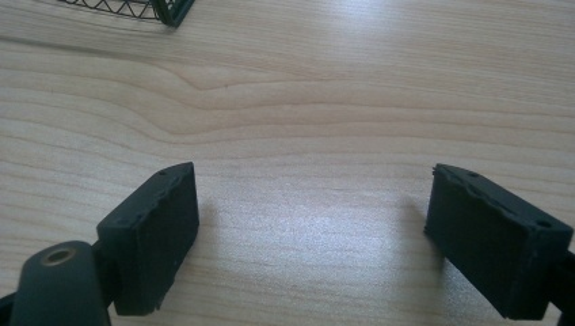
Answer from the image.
I need to know: is pixel 431,300 nearer the camera than pixel 465,19 is?
Yes
how far between pixel 110,207 and pixel 48,230
[metres] Number only.
0.021
Where along the depth axis is pixel 159,173, counting from the camera (metres)? Number only.
0.083
how far pixel 294,250 from pixel 159,173
[metres] Number only.
0.050
Measure how far pixel 50,152 and pixel 431,300 are from each other. [metres] Number only.
0.151
For this image, determine the depth of pixel 50,152. [metres] Number only.
0.118
From where this photo was taken, how far away is pixel 48,230 (metres)? Number only.
0.103
